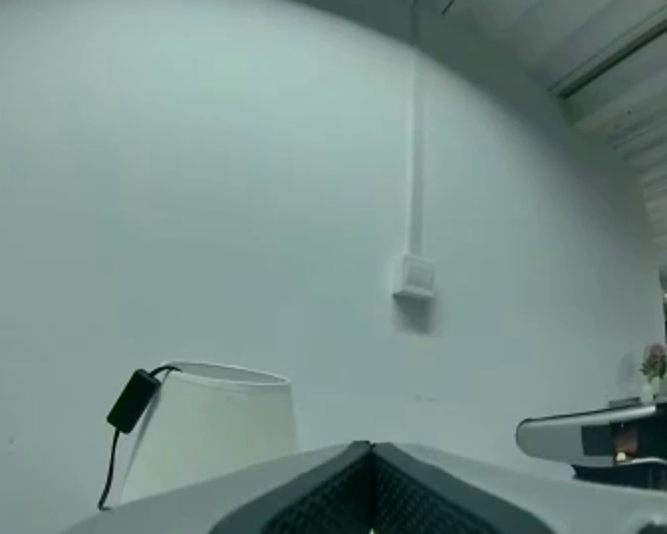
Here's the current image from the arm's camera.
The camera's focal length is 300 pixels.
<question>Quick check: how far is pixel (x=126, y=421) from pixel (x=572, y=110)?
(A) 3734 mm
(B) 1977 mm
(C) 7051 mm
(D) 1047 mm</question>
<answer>(B) 1977 mm</answer>
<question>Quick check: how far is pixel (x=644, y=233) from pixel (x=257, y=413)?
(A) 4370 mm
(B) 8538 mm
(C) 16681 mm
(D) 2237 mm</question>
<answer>(D) 2237 mm</answer>
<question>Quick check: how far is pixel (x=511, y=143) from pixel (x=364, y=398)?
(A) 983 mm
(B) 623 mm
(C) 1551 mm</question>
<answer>(A) 983 mm</answer>
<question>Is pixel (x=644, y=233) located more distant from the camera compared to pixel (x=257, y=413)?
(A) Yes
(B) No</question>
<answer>(A) Yes</answer>
